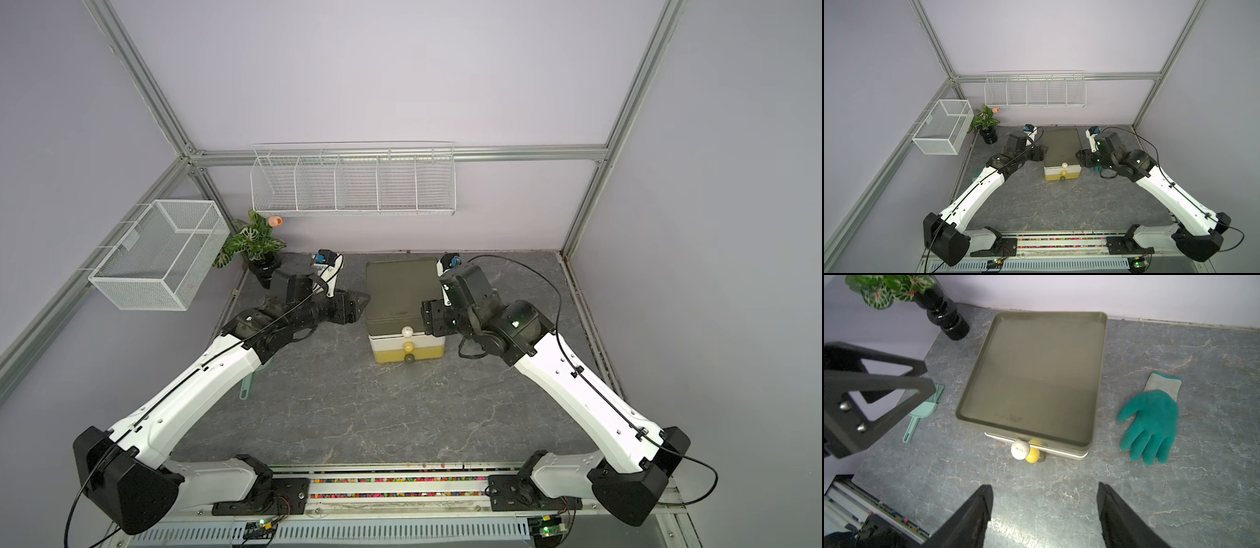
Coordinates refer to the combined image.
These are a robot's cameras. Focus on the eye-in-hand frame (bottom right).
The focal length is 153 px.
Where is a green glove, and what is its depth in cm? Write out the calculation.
Location: (1150, 421)
Edges: (1137, 460), (1160, 374)
Size in pixels = sqrt((1160 - 1137)^2 + (460 - 374)^2) = 89 px
Real size ≈ 22.0 cm
Distance = focal length * real size / size in pixels = 153 * 22.0 / 89 = 37.8 cm
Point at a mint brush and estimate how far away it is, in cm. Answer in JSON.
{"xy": [923, 412], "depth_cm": 50.4}
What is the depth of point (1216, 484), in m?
0.31
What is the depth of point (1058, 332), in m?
0.23
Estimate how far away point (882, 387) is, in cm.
12.9
